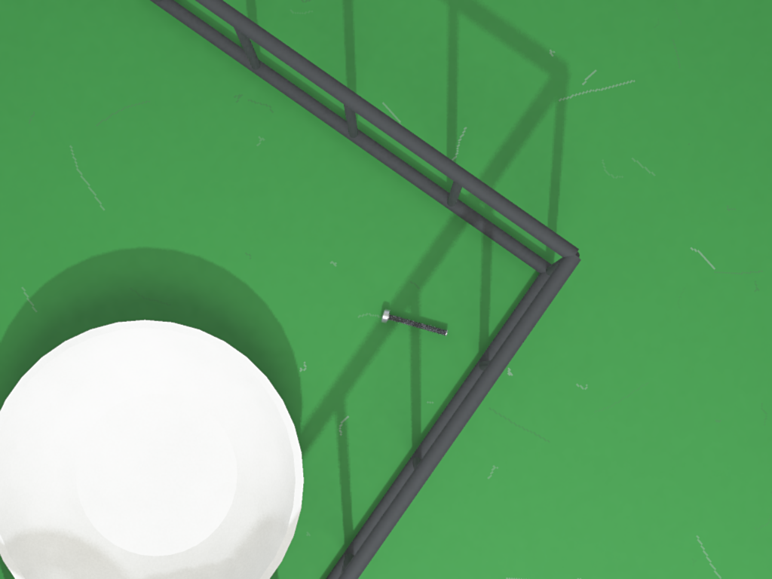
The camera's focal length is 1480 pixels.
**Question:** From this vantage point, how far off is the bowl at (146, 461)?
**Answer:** Depth: 0.599 meters.

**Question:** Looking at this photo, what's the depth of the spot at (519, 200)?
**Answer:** Around 0.609 meters.

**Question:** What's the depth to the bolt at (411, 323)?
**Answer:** Roughly 0.602 meters.

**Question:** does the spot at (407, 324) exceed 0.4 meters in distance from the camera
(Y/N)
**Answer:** Y

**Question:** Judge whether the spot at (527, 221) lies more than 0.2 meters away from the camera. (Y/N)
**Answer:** Y

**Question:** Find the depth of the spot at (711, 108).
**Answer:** Depth: 0.611 meters.

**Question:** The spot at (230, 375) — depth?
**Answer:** Maybe 0.583 meters.

